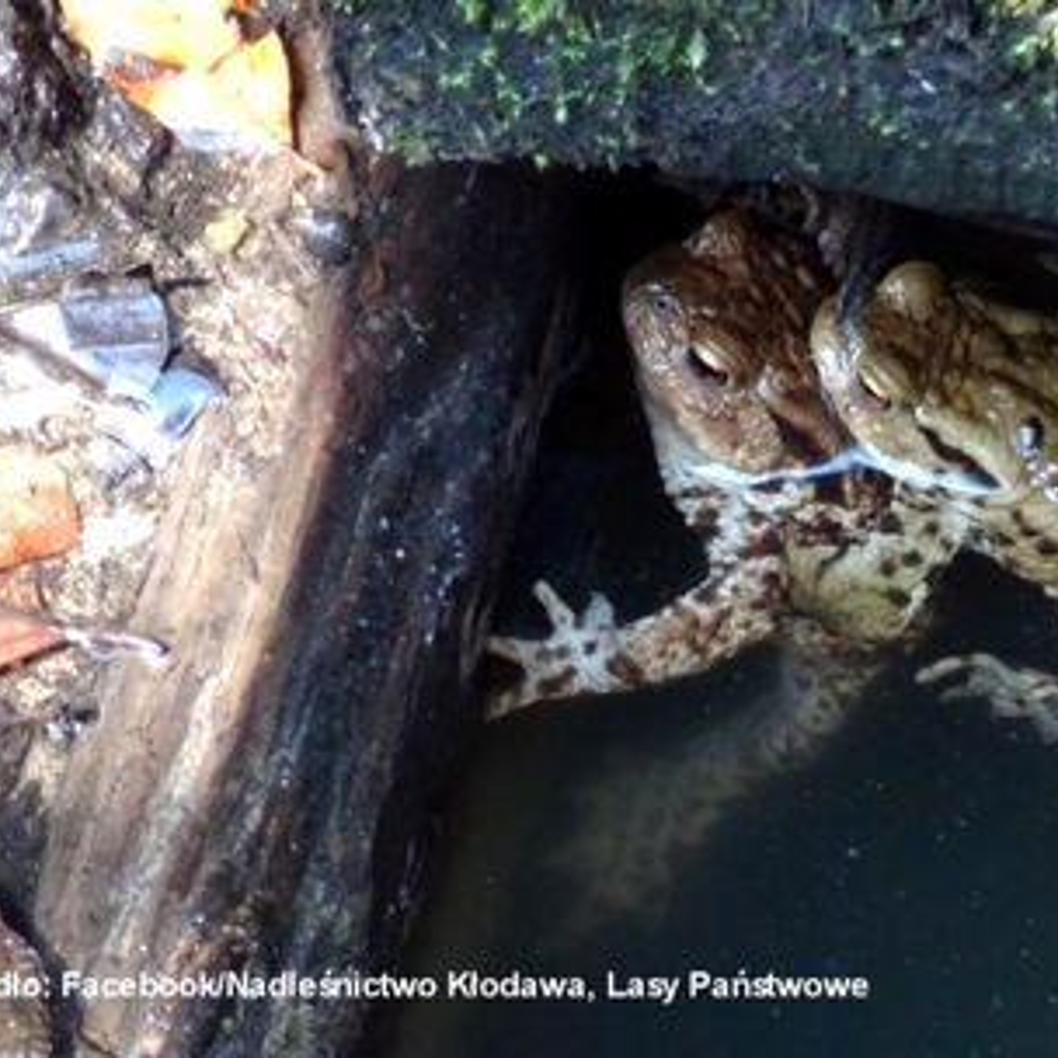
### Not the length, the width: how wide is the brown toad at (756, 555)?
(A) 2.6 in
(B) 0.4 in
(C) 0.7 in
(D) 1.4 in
A

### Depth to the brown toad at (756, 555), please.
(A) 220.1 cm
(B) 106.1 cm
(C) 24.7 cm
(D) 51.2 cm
D

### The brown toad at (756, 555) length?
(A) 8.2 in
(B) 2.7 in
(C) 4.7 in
C

